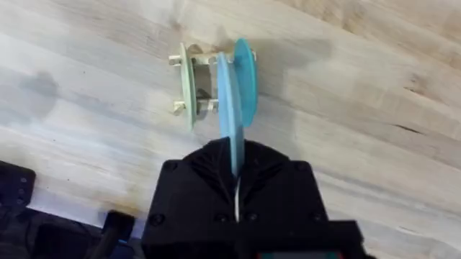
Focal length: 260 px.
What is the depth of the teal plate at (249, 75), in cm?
31.7
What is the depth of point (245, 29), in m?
0.39
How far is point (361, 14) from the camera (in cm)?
39.2
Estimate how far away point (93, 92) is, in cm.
40.3
